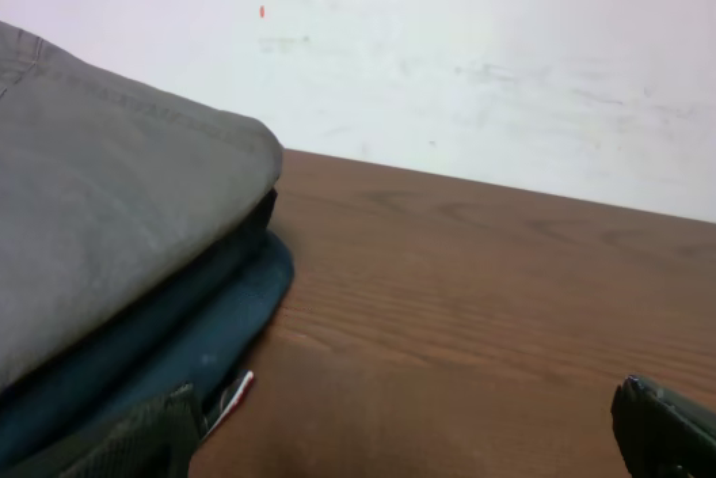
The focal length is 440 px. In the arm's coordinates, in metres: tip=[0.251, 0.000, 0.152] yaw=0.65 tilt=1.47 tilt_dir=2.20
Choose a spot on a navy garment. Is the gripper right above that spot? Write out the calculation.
Navy garment: at (60, 395)
Going straight down, the gripper lands: below the picture
Error right in the picture ≈ -0.116 m
Error up in the picture ≈ 0.044 m
Picture right, in the arm's axes = (cos(yaw), sin(yaw)) = (cos(0.65), sin(0.65)) = (0.796, 0.605)
Picture up, in the arm's axes = (-sin(yaw), cos(yaw)) = (-0.605, 0.796)
Move = error right × picture right + error up × picture up = -0.116 × (0.796, 0.605) + 0.044 × (-0.605, 0.796) = (-0.119, -0.035) m
Target = tip + move = (0.251, 0.000) + (-0.119, -0.035) = (0.132, -0.035) m
Distance to move = √((-0.119)² + (-0.035)²) = 0.124 m
Lined up (within 0.02 m)? 0.124 ≥ 0.02, so no
